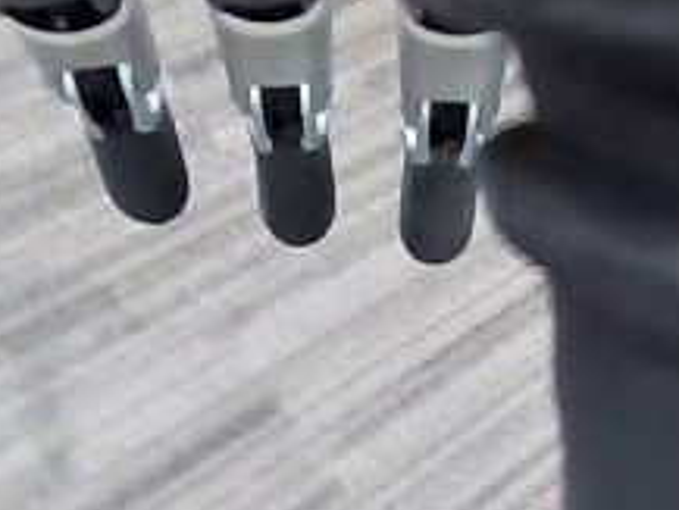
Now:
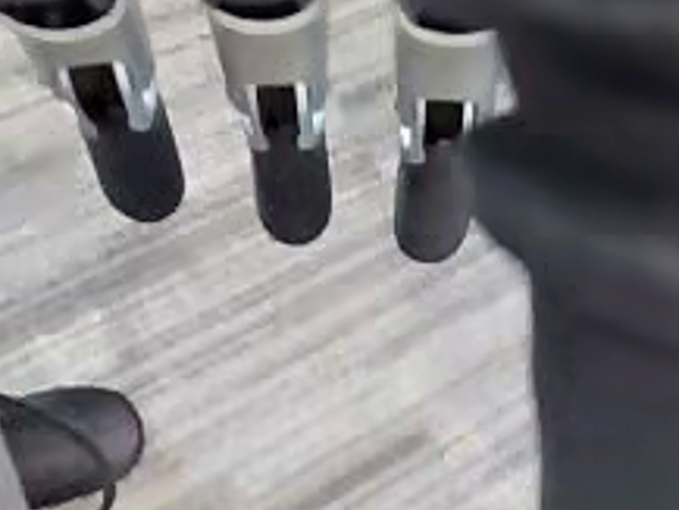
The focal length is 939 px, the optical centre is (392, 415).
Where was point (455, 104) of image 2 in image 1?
on the gripper
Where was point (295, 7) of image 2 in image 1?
on the gripper
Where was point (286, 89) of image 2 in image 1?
on the gripper
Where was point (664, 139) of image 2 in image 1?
on the gripper
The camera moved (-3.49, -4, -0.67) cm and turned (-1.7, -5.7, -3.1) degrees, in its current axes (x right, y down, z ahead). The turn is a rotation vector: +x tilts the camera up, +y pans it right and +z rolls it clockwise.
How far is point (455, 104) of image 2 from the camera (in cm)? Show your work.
In image 1: it moves with the camera, so can't triangulate
Estimated depth ≈ 14.6 cm
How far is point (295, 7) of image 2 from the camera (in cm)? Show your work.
In image 1: it moves with the camera, so can't triangulate
Estimated depth ≈ 13.0 cm
